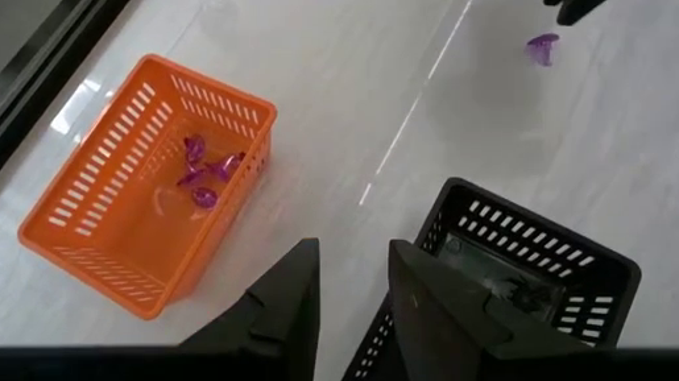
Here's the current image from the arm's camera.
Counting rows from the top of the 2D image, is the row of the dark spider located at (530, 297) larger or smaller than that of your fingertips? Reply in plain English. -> The row number is larger for the dark spider located at (530, 297).
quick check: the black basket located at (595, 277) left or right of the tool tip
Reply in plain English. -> To reach the black basket located at (595, 277), the hand has to go right.
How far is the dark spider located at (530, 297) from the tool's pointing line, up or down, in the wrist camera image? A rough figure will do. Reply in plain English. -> Seen from the wrist camera, the dark spider located at (530, 297) sits off the gripper axis vertically, at 11 cm down.
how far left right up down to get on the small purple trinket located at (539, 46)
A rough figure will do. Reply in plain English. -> The lateral and vertical move bringing the gripper in line with the small purple trinket located at (539, 46) is 17 cm to the right and 4 cm up.
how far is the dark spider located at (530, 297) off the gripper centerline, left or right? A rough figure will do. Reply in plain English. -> Taken left-right from the claw, the dark spider located at (530, 297) is located 13 cm to the right.
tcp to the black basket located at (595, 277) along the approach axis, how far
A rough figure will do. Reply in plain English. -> The along-axis distance from the fingertips to the black basket located at (595, 277) works out to 12 cm.
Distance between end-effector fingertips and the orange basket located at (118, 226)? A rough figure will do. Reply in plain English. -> From the fingertips, the distance to the orange basket located at (118, 226) comes to 27 cm.
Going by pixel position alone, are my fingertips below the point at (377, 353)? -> No.
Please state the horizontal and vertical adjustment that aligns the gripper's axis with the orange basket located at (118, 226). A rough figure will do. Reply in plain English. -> To line the gripper up with the orange basket located at (118, 226) in its own frame, it should move 16 cm to the left and 8 cm down.
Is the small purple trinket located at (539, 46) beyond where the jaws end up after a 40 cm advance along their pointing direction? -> no
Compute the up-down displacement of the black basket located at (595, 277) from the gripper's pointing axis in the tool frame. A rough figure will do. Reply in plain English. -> To line the gripper up with the black basket located at (595, 277) in its own frame, it must move 8 cm down.
